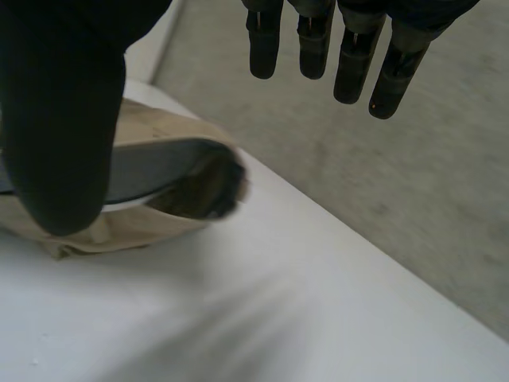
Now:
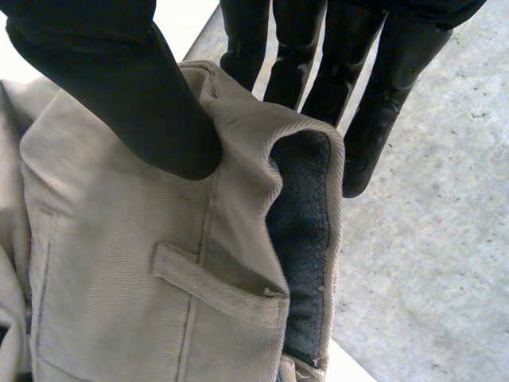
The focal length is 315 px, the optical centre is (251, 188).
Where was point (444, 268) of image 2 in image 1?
[499, 152]
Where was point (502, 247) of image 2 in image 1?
out of view
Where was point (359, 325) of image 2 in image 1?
[402, 226]
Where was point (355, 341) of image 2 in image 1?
[397, 244]
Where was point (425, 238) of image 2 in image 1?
[474, 121]
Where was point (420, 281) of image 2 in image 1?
[469, 171]
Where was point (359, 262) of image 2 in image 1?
[397, 160]
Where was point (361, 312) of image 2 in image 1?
[403, 213]
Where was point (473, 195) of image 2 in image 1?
out of view
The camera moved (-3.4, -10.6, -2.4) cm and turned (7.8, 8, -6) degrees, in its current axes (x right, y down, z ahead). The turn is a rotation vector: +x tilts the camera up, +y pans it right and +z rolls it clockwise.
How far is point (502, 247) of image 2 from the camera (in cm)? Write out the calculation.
Match in image 1: out of view, so can't triangulate
Depth by eye ≈ 59.9 cm
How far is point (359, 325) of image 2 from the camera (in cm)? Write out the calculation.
Match in image 1: (402, 226)
Lens distortion: small
Corrected for the turn = (402, 226) rotated by (-7.8, -8, 6) degrees = (348, 280)
Shift in y = 280 - 325 = -45 px
Pixels from centre = 280 - 188 = 92 px
Depth = (focal length * move down - pixels from centre * move ahead) / shift = (315 * (-10.6) - 92 * (-2.4)) / (-45) = (-3339 - (-220.8)) / (-45) = -3118.2 / (-45) = 69.3 cm
